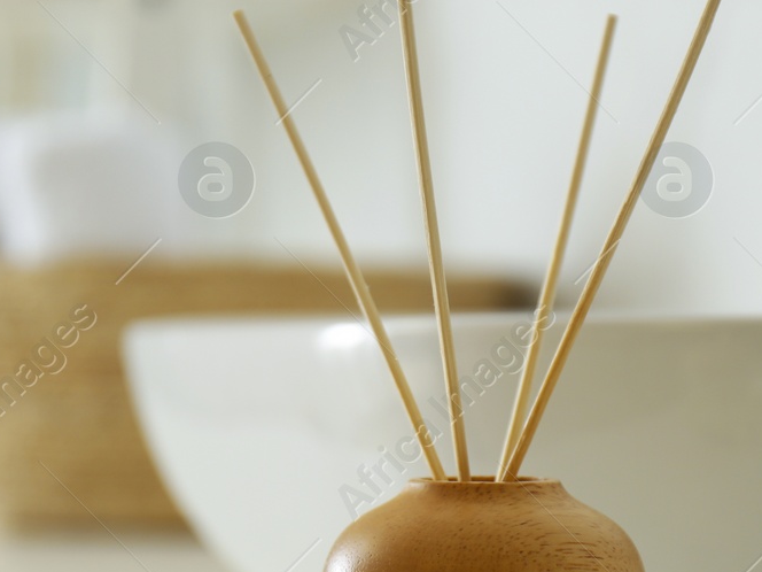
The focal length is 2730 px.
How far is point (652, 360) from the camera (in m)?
0.74
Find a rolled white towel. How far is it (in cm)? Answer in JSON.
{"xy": [82, 186], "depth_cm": 130.5}
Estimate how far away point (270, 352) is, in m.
0.83
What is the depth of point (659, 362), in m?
0.74
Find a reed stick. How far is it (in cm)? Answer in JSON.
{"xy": [428, 211], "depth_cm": 66.6}
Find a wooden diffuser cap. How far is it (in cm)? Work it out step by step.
Position in the image: (482, 554)
Edges: (332, 554), (636, 554)
Span in the image = 636 − 332 = 304 px
Actual span ≈ 7.2 cm
Depth = focal length × actual span ÷ span in the image = 2730 × 7.2 ÷ 304 = 64.7 cm
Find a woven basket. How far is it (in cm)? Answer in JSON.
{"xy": [76, 376], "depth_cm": 128.1}
